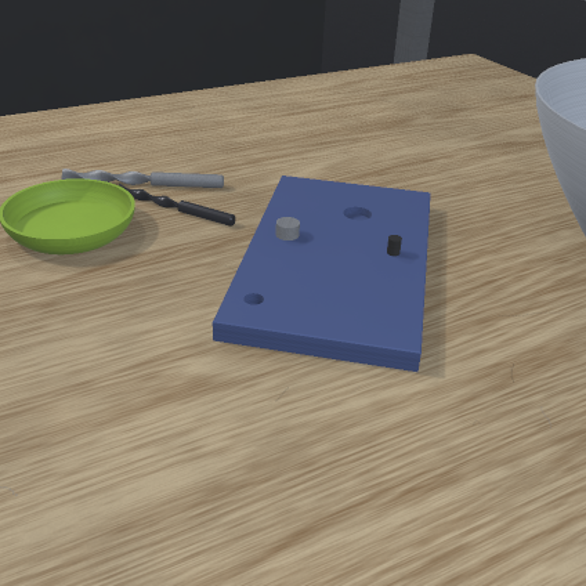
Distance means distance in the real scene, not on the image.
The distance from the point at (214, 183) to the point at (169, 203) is 32 mm.
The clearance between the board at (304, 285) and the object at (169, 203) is 14 mm.
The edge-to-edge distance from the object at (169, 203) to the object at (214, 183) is 7 mm.
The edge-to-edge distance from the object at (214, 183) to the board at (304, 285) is 30 mm.
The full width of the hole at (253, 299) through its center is 8 mm.
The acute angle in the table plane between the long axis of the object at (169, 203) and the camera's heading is 66 deg.
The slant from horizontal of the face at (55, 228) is 0 deg.
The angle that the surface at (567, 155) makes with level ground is 66 deg.
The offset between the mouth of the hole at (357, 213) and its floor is 4 mm.
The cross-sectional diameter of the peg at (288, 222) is 11 mm.
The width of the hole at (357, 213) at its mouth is 14 mm.
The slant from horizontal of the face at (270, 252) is 0 deg.
